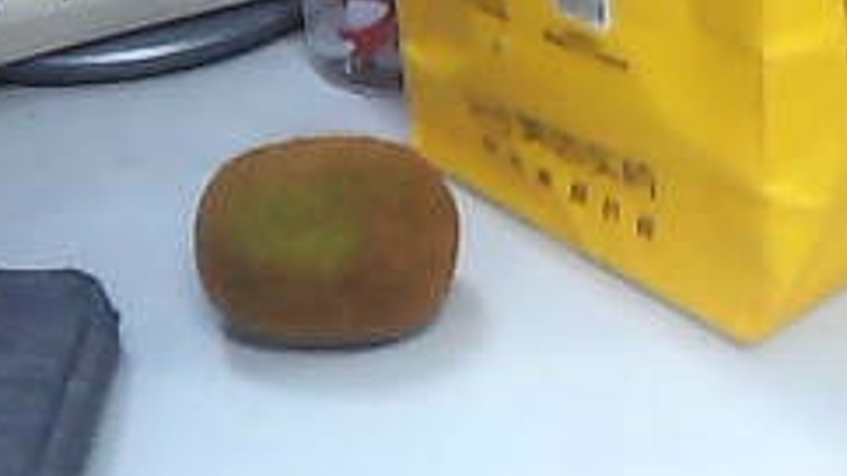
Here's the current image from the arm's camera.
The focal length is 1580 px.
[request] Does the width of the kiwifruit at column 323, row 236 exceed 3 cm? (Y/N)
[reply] Y
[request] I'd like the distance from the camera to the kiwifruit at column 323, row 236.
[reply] 16.3 in
